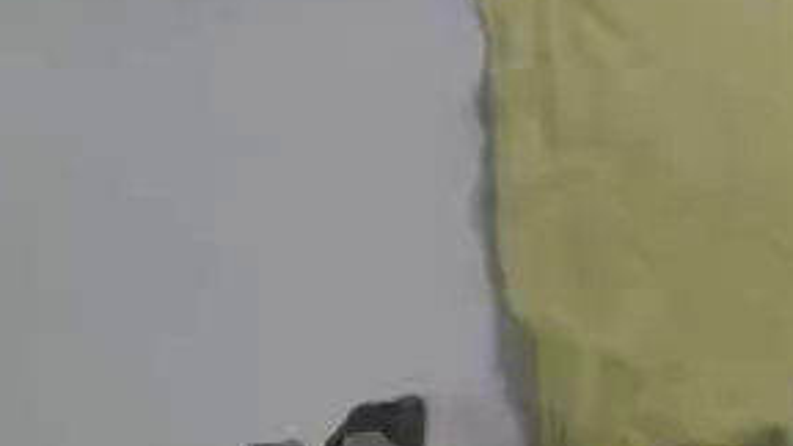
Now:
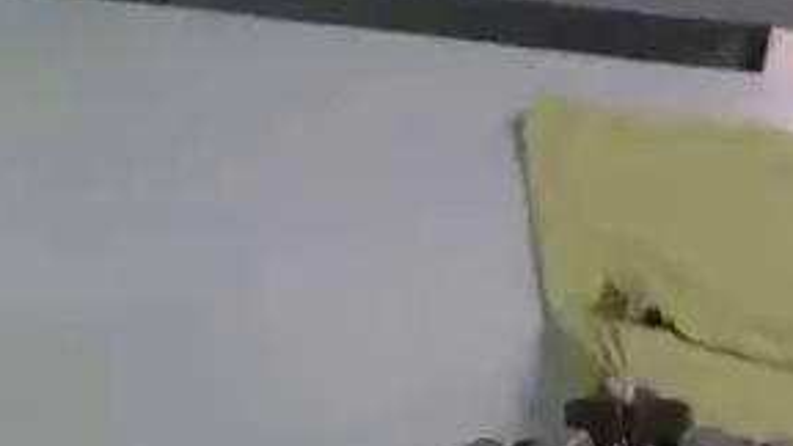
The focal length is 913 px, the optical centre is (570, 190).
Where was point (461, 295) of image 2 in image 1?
[420, 15]
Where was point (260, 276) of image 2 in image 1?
[268, 2]
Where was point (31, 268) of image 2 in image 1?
out of view
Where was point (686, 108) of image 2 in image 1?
out of view
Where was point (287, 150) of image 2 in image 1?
out of view
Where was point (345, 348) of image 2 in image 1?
[334, 42]
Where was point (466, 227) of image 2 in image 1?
out of view
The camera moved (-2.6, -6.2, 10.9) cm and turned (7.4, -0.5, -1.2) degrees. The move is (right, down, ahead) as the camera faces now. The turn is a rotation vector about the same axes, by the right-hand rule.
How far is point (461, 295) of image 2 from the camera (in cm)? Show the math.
In image 1: (420, 15)
Lens distortion: small
With the camera's turn undone = (420, 15) rotated by (-7.4, 0.5, 1.2) degrees = (433, 132)
Parallax in y = 132 - 295 = -163 px
Pixels from centre = 132 - 190 = -58 px
Depth = (focal length * move down - pixels from centre * move ahead) / parallax = (913 * (-6.2) - (-58) * 10.9) / (-163) = (-5660.6 - (-632.2)) / (-163) = -5028.4 / (-163) = 30.8 cm
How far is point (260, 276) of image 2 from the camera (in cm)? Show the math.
In image 1: (268, 2)
Lens distortion: small
With the camera's turn undone = (268, 2) rotated by (-7.4, 0.5, 1.2) degrees = (285, 117)
Parallax in y = 117 - 276 = -159 px
Pixels from centre = 117 - 190 = -73 px
Depth = (focal length * move down - pixels from centre * move ahead) / parallax = (913 * (-6.2) - (-73) * 10.9) / (-159) = (-5660.6 - (-795.7)) / (-159) = -4864.9 / (-159) = 30.6 cm
